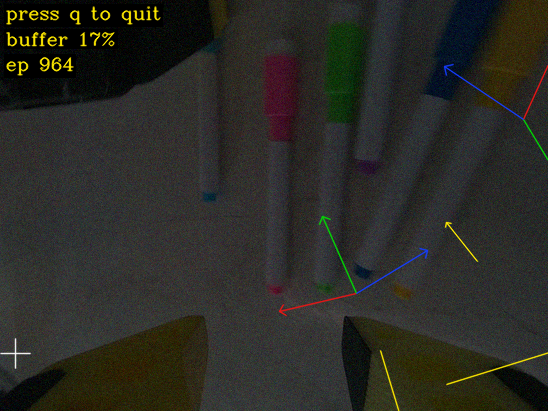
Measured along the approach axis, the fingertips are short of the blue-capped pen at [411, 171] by 4.5 centimeters.
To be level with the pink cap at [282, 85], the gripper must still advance 7.9 centimeters.
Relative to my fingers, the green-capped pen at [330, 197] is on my right.
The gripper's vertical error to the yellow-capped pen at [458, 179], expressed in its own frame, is 3.1 centimeters up.
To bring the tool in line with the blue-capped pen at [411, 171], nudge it right.
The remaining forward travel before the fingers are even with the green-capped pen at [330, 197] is 6.1 centimeters.
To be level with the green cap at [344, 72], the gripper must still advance 6.4 centimeters.
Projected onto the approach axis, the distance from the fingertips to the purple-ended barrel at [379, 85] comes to 5.9 centimeters.
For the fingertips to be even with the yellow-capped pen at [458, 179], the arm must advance 3.6 centimeters.
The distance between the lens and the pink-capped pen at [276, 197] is 15.5 centimeters.
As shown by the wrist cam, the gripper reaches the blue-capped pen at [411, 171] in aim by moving up.
